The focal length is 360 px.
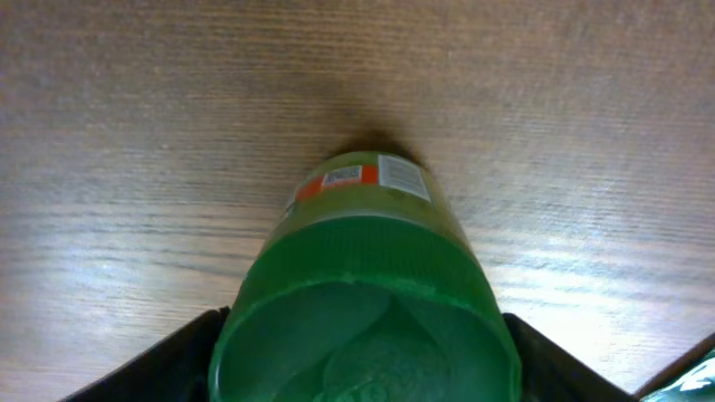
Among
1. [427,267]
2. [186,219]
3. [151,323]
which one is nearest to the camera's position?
[427,267]

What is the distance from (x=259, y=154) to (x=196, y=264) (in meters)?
0.062

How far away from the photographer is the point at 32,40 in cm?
13.1

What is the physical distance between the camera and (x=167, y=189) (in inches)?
5.94

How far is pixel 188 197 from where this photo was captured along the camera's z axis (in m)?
0.152

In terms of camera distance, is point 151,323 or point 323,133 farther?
point 151,323

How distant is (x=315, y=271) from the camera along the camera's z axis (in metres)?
0.066

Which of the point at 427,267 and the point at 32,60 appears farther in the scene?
the point at 32,60

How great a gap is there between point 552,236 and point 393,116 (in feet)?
0.276

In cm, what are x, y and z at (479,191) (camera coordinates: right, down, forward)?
(5.0, -0.3, 14.5)

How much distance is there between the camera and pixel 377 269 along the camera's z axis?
6.6 centimetres

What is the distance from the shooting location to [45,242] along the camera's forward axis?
6.45 inches

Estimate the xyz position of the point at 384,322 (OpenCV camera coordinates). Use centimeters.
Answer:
(0.6, 2.4, 7.2)

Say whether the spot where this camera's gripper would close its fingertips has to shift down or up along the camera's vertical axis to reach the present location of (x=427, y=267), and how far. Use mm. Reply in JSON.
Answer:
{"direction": "up", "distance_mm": 22}

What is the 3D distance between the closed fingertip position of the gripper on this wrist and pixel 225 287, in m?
0.096

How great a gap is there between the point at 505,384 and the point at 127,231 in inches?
6.26

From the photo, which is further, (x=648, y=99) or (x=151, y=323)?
(x=151, y=323)

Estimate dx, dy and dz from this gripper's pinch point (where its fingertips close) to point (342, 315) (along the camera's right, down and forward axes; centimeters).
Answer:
(-0.2, -1.2, -2.4)

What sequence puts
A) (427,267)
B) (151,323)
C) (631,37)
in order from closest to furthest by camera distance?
(427,267), (631,37), (151,323)

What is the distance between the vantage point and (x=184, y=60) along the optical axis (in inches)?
5.16

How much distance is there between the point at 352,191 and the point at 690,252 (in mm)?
154

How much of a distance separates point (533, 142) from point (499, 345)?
0.092m

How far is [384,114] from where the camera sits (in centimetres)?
13.5

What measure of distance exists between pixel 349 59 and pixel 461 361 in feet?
0.334

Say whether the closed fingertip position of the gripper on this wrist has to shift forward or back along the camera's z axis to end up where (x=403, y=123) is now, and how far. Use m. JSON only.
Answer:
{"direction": "forward", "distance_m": 0.041}

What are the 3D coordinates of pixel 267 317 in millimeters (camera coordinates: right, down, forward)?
(-17, 23, 69)

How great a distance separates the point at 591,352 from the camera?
0.573 feet
